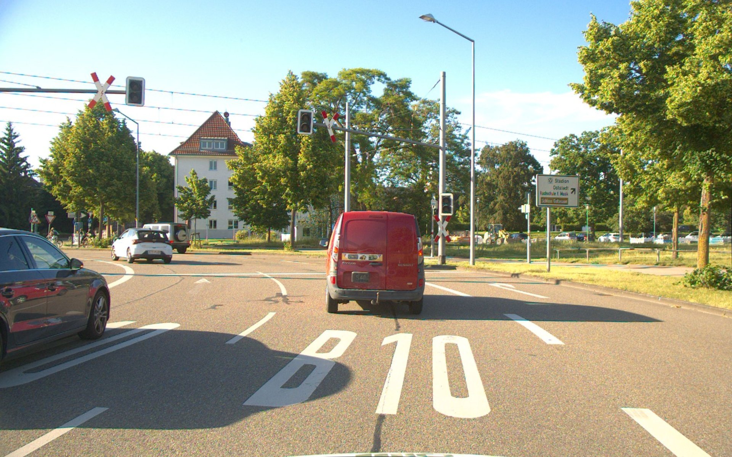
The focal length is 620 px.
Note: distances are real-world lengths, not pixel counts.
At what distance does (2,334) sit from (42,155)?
48576mm

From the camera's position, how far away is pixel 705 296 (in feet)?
46.1

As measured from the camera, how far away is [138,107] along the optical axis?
73.3 ft

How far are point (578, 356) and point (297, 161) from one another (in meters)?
34.8

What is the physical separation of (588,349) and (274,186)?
33794 mm

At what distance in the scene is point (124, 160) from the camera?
49.4 metres

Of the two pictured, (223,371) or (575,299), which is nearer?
(223,371)

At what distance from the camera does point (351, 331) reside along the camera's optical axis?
905 centimetres

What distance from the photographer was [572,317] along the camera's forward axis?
1100cm

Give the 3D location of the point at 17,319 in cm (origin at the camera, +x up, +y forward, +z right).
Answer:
(-85, 579, -334)

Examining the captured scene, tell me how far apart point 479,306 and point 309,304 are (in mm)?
3405

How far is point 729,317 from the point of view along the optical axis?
11280mm

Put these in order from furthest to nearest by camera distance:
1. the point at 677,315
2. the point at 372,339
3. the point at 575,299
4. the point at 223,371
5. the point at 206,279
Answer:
the point at 206,279
the point at 575,299
the point at 677,315
the point at 372,339
the point at 223,371

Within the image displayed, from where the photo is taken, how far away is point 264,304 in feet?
39.5

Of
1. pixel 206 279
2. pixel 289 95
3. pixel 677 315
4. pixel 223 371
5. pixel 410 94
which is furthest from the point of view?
pixel 410 94

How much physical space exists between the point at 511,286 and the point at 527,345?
9.38 meters

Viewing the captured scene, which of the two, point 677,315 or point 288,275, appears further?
point 288,275

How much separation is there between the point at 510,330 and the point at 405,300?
71.5 inches

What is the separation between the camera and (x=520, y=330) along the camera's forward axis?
30.9 feet

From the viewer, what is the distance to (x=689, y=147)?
56.4ft

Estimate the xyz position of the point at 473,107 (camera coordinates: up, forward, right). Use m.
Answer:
(4.97, 27.23, 4.48)

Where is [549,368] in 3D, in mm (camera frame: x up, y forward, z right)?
(-1516, 6811, 1959)

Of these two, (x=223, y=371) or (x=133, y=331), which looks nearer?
(x=223, y=371)
